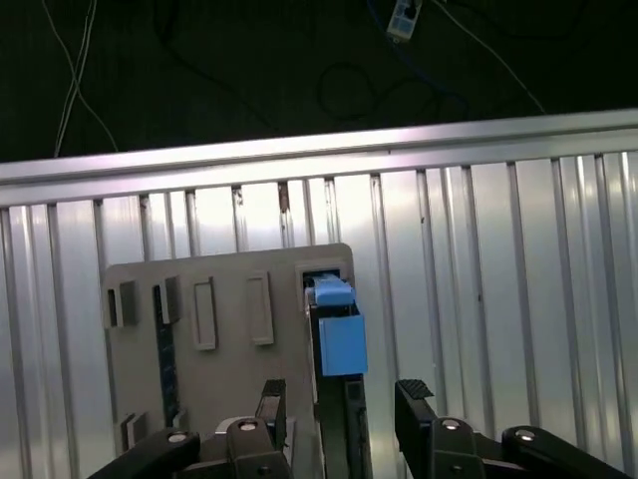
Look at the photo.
Comparing how far the spot at pixel column 72, row 105 and the spot at pixel column 547, row 398 are from the camera, the farther is the spot at pixel column 72, row 105.
The distance between the lens and the spot at pixel column 317, row 308 is 7 inches.
From the lens, the spot at pixel column 448, row 65 is about 47 inches away.
The estimated distance from the spot at pixel column 497, row 326 to the spot at pixel column 72, row 105 is 52 inches.
